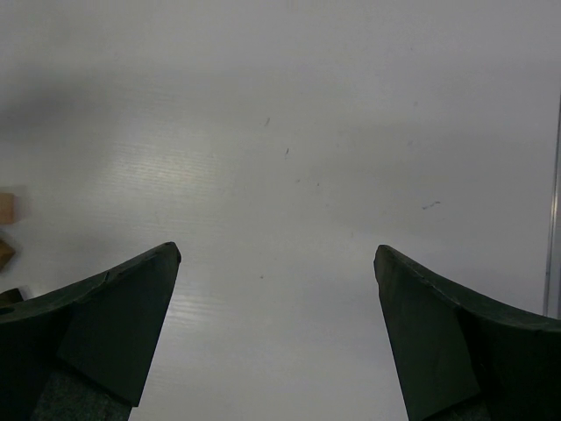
tcp to the longer light tan wood block at (6,197) along the approach axis, how far
[millimetres] Answer in JSON.
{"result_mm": 137}
Could you work out how far sideways the hand has to go to line up with the longer light tan wood block at (6,197) (millimetres)? Answer in JSON. Positive means right.
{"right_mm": -270}
